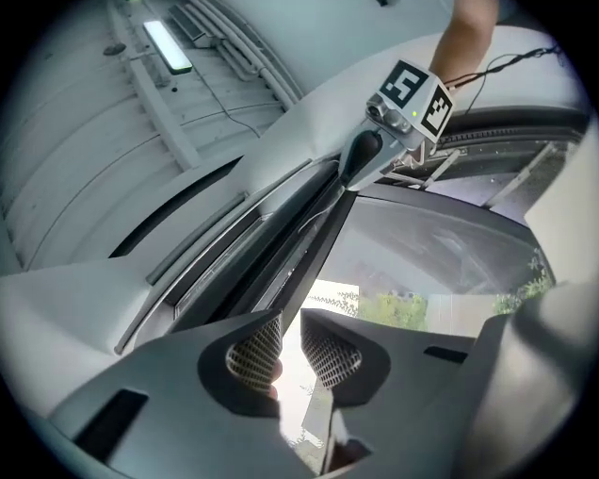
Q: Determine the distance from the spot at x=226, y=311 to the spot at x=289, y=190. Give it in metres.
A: 0.607 metres
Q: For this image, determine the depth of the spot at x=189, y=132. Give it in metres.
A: 0.843 metres
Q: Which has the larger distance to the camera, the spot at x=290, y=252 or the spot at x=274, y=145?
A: The spot at x=274, y=145
